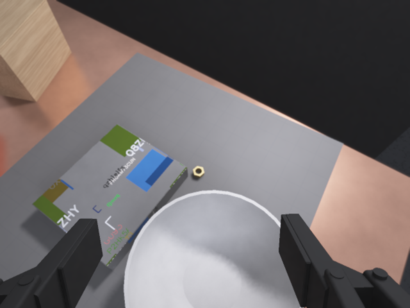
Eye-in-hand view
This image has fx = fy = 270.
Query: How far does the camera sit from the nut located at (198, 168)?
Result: 35.4 centimeters
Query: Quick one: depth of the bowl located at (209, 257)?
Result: 29.9 centimeters
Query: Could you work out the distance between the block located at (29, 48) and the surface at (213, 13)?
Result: 44.2 centimeters
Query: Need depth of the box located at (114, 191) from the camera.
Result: 31.3 centimeters
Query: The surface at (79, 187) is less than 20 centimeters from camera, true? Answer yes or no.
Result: no
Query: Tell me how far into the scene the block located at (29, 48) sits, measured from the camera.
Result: 38.1 centimeters
